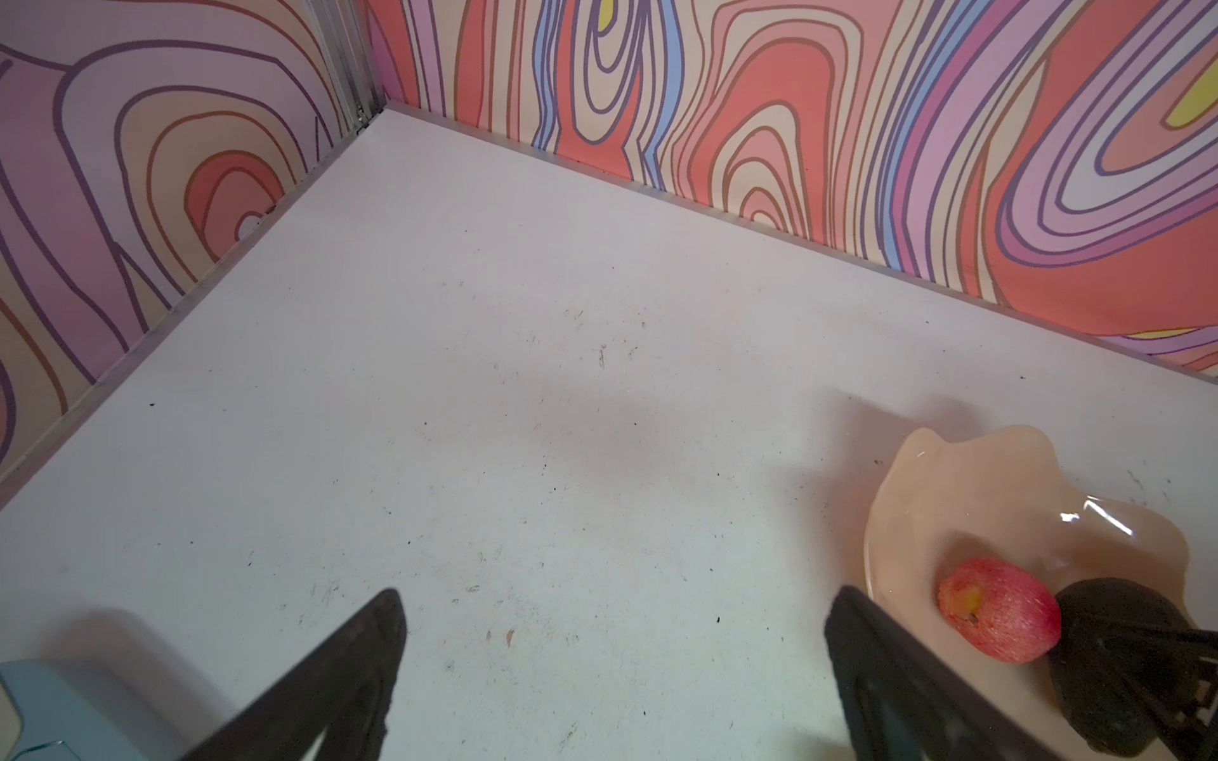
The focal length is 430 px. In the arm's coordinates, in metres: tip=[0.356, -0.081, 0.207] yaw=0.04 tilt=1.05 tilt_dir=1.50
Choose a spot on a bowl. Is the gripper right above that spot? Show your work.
Bowl: at (974, 498)
Spot straight below the gripper: (548, 649)
Offset right in the picture ≈ 0.306 m
Offset up in the picture ≈ 0.087 m
Picture right, in the arm's axes = (cos(yaw), sin(yaw)) = (cos(0.04), sin(0.04)) = (0.999, 0.040)
Picture up, in the arm's axes = (-sin(yaw), cos(yaw)) = (-0.040, 0.999)
Move = offset right × picture right + offset up × picture up = 0.306 × (0.999, 0.040) + 0.087 × (-0.040, 0.999) = (0.302, 0.099) m
Goal = tip + move = (0.356, -0.081) + (0.302, 0.099) = (0.658, 0.018) m
Length of the move = √(0.302² + 0.099²) = 0.318 m
Lined up (within 0.02 m)? 0.318 ≥ 0.02, so no
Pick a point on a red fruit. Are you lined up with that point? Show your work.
Red fruit: at (996, 604)
Spot straight below the gripper: (548, 649)
Offset right in the picture ≈ 0.265 m
Offset up in the picture ≈ 0.018 m
Picture right, in the arm's axes = (cos(yaw), sin(yaw)) = (cos(0.04), sin(0.04)) = (0.999, 0.040)
Picture up, in the arm's axes = (-sin(yaw), cos(yaw)) = (-0.040, 0.999)
Move = offset right × picture right + offset up × picture up = 0.265 × (0.999, 0.040) + 0.018 × (-0.040, 0.999) = (0.264, 0.029) m
Goal = tip + move = (0.356, -0.081) + (0.264, 0.029) = (0.620, -0.052) m
Length of the move = √(0.264² + 0.029²) = 0.266 m
Lined up (within 0.02 m)? 0.266 ≥ 0.02, so no
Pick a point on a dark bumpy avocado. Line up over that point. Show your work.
Dark bumpy avocado: at (1106, 717)
Spot straight below the gripper: (548, 649)
Offset right in the picture ≈ 0.305 m
Offset up in the picture ≈ -0.034 m
Picture right, in the arm's axes = (cos(yaw), sin(yaw)) = (cos(0.04), sin(0.04)) = (0.999, 0.040)
Picture up, in the arm's axes = (-sin(yaw), cos(yaw)) = (-0.040, 0.999)
Move = offset right × picture right + offset up × picture up = 0.305 × (0.999, 0.040) + (-0.034) × (-0.040, 0.999) = (0.306, -0.022) m
Goal = tip + move = (0.356, -0.081) + (0.306, -0.022) = (0.662, -0.103) m
Length of the move = √(0.306² + (-0.022)²) = 0.307 m
Lined up before moving (within 0.02 m)? 0.307 ≥ 0.02, so no
